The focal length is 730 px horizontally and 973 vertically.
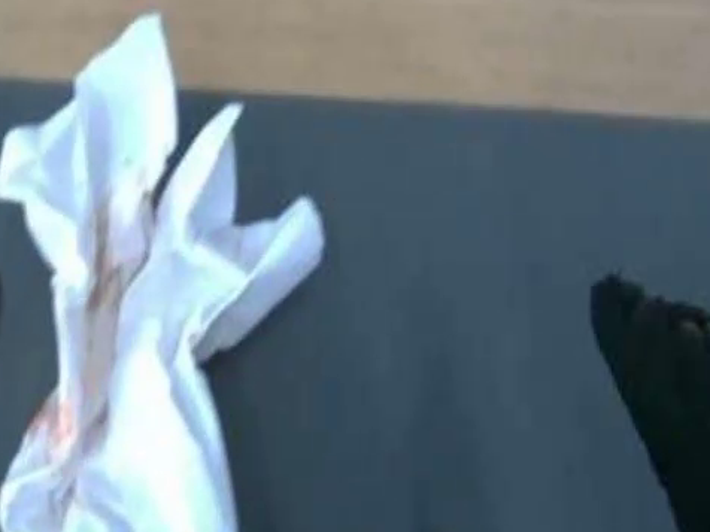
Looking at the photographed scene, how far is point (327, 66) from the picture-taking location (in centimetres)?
20.8

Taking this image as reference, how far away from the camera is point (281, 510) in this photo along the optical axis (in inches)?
5.94

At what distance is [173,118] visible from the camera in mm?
149

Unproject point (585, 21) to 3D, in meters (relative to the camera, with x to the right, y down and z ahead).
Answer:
(0.070, -0.057, 0.240)

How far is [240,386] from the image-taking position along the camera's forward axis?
0.161 meters

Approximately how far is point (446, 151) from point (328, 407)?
6.8cm

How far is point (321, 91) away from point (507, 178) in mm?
53

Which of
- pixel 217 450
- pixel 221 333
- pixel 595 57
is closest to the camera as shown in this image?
pixel 217 450

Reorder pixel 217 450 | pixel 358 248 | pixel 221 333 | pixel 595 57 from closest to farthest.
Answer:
pixel 217 450 → pixel 221 333 → pixel 358 248 → pixel 595 57

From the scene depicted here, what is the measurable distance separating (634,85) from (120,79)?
154 mm

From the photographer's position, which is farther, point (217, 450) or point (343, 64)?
point (343, 64)

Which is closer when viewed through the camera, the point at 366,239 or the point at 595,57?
the point at 366,239

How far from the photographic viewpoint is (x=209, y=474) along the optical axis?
0.126m

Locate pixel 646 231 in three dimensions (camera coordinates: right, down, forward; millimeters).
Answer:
(75, -7, 203)

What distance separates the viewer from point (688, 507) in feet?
0.349

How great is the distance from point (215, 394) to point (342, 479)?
0.031 metres

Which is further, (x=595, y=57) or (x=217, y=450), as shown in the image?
(x=595, y=57)

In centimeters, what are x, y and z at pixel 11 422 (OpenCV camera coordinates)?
(-7.4, 2.5, 14.5)

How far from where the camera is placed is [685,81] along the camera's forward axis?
0.237m

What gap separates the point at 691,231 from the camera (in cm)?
20.7

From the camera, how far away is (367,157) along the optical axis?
19.6 cm

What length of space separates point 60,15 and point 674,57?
186mm

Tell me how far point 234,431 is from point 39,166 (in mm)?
59
